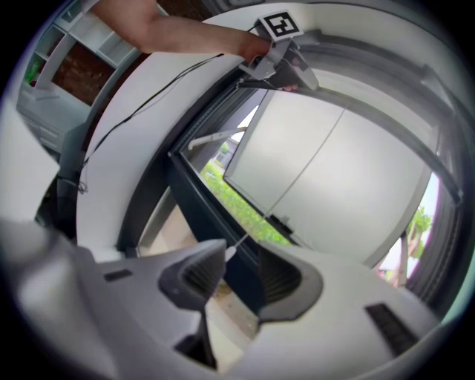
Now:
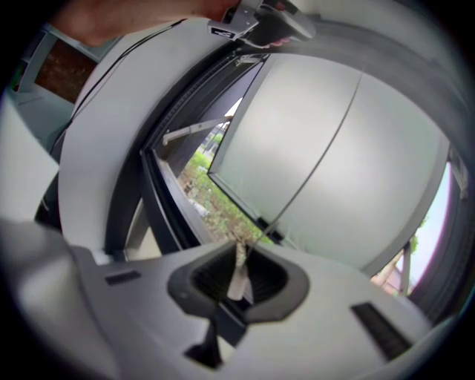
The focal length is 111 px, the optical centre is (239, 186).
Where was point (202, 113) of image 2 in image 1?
[222, 123]
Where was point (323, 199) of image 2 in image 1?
[325, 196]
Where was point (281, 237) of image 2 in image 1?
[291, 231]
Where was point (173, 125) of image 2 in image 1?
[199, 132]
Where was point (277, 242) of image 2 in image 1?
[288, 236]
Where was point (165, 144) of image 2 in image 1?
[190, 149]
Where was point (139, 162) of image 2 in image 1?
[166, 163]
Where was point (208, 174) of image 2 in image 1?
[224, 177]
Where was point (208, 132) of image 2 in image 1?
[223, 141]
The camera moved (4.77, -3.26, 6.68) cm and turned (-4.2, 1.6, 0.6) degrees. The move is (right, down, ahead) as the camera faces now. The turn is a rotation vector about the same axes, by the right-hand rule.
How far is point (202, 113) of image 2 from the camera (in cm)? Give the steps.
Match in image 1: (222, 123)
Lens distortion: too large to triangulate
Estimated depth ≈ 38.8 cm
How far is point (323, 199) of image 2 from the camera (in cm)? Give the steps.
Match in image 1: (325, 196)
Lens distortion: too large to triangulate
Estimated depth ≈ 30.6 cm
